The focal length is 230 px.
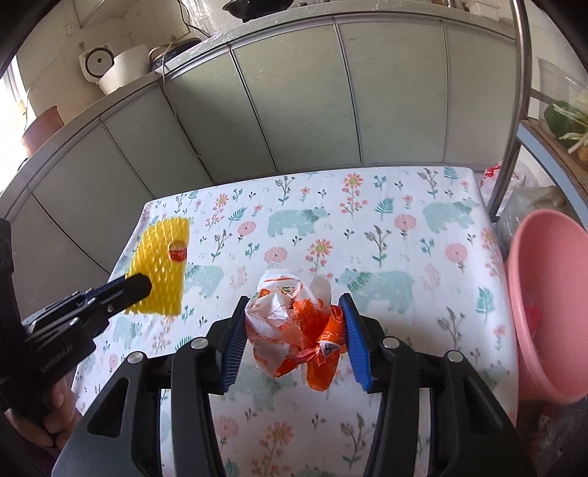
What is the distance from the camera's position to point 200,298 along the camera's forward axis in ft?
0.702

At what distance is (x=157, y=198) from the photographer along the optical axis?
799 millimetres

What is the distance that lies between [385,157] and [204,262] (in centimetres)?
92.2

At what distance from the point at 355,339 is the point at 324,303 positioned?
0.027 m

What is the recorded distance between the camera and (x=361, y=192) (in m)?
0.239

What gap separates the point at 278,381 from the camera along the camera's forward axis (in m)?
0.149

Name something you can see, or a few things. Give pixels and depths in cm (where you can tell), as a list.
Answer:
- crumpled orange-and-white plastic wrapper [294,323]: 10.0 cm
- pink plastic basin [543,300]

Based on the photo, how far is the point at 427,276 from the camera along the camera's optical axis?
16.7 cm

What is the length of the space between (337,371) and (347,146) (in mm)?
928

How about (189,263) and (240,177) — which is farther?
(240,177)

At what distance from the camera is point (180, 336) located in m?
0.191

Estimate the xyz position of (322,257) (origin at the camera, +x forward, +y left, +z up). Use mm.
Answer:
(208, -26, -14)

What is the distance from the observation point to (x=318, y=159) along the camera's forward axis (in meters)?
0.977

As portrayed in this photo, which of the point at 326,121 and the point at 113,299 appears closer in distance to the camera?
the point at 113,299

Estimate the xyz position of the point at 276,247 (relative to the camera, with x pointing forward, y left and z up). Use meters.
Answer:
(0.229, 0.019, -0.005)

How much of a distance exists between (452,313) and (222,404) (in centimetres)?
19.9

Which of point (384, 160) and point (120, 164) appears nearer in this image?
point (120, 164)

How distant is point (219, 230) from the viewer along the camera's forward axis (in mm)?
268
